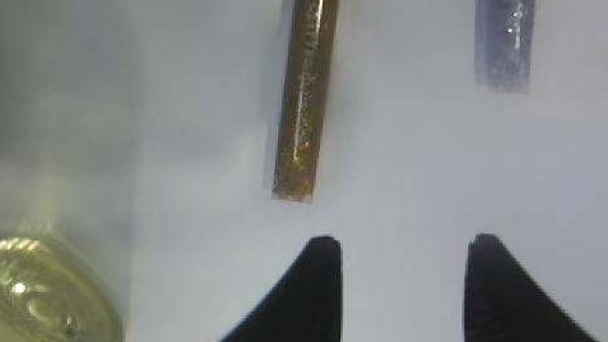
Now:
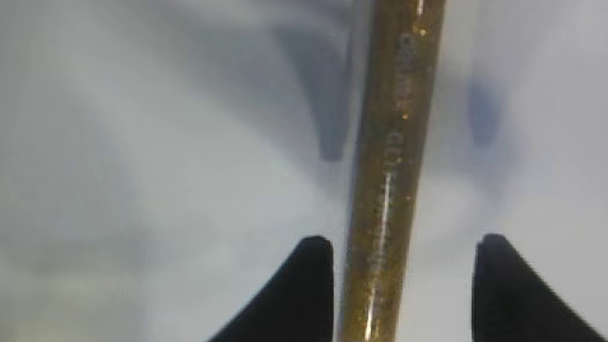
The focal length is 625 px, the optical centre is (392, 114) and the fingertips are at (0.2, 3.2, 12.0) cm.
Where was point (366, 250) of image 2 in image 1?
[296, 91]
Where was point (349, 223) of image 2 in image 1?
[286, 72]
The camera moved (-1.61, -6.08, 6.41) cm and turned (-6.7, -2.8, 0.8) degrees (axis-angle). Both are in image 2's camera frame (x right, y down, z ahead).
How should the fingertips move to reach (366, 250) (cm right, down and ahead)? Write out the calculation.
In image 1: (296, 91)
Lens distortion: small
Without the rotation = (296, 91) rotated by (6.7, 2.8, -0.8) degrees = (325, 19)
Disparity in y = 19 - 250 = -231 px
Pixels from centre = 19 - 114 = -95 px
Depth = (focal length * move down - pixels from centre * move ahead) / disparity = (625 * (-6.08) - (-95) * 6.41) / (-231) = (-3800 - (-608.95)) / (-231) = -3191.05 / (-231) = 13.8 cm
Right of the camera = (x - centre x) * depth / focal length = (366 - 392) * 13.8 / 625 = -0.6 cm
Down from the camera = (y - centre y) * depth / focal length = (250 - 114) * 13.8 / 625 = 3.0 cm
From the fingertips = (right, down, depth) - fingertips = (-0.6, 3.0, 13.8) - (0.2, 3.2, 12.0) = (-0.8, -0.2, 1.8) cm
Between the fingers? no
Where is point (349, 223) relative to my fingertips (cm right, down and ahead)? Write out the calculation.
In image 1: (286, 72)
Lens distortion: small
Without the rotation = (286, 72) rotated by (6.7, 2.8, -0.8) degrees = (315, 0)
Disparity in y = 0 - 223 = -223 px
Pixels from centre = 0 - 114 = -114 px
Depth = (focal length * move down - pixels from centre * move ahead) / disparity = (625 * (-6.08) - (-114) * 6.41) / (-223) = (-3800 - (-730.74)) / (-223) = -3069.26 / (-223) = 13.8 cm
Right of the camera = (x - centre x) * depth / focal length = (349 - 392) * 13.8 / 625 = -0.9 cm
Down from the camera = (y - centre y) * depth / focal length = (223 - 114) * 13.8 / 625 = 2.4 cm
From the fingertips = (right, down, depth) - fingertips = (-0.9, 2.4, 13.8) - (0.2, 3.2, 12.0) = (-1.1, -0.8, 1.8) cm
Between the fingers? no
